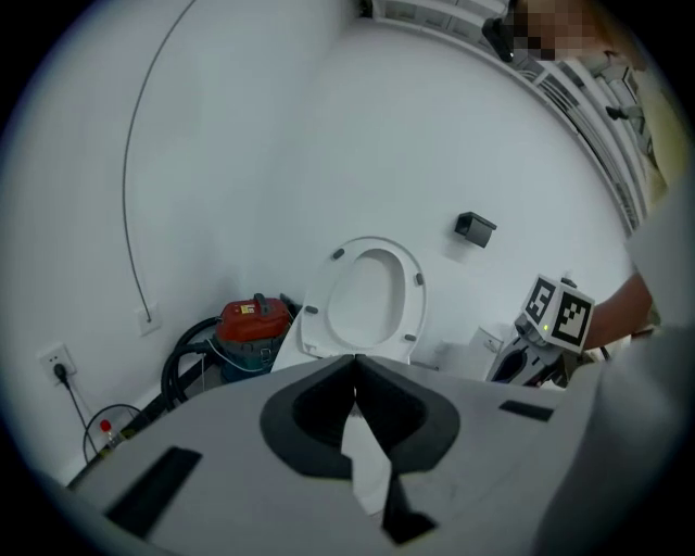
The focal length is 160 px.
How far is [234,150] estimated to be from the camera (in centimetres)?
47.8

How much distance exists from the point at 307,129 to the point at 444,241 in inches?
38.01

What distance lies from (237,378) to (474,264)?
4.201 ft

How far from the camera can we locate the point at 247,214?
771 mm

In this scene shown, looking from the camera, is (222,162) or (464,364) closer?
(222,162)

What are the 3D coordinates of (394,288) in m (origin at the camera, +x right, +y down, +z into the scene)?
(0.144, 0.041, 0.516)

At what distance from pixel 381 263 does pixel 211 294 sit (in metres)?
0.781

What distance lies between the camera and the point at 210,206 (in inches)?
19.31

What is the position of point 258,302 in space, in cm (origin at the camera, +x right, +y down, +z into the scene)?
(-37.2, 11.0, 61.5)

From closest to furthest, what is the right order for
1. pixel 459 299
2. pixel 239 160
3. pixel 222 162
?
pixel 222 162 → pixel 239 160 → pixel 459 299

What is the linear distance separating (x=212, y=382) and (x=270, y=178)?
110.0 centimetres

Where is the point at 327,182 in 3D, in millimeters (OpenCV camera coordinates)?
(-116, -475, 769)

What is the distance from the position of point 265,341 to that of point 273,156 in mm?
938

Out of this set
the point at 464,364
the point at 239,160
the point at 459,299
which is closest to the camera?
the point at 239,160

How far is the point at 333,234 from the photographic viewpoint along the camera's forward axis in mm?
818

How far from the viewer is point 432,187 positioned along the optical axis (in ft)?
2.379

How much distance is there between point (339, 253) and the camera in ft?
1.610

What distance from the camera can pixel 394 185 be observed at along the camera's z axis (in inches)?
29.24

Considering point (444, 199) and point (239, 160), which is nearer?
point (239, 160)

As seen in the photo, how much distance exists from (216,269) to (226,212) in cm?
26.6

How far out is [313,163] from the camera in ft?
2.471

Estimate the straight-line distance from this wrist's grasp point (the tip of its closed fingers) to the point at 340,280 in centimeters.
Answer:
38.8

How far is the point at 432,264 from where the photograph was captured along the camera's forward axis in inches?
31.81

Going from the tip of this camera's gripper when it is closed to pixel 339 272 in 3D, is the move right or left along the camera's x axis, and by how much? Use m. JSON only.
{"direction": "left", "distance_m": 0.041}

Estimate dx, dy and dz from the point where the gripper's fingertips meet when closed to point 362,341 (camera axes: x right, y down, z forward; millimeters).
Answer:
(31, 159, 393)

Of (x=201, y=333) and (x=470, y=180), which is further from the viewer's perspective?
(x=470, y=180)

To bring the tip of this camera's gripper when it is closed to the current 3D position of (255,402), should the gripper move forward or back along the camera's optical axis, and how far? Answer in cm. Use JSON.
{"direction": "back", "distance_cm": 5.8}
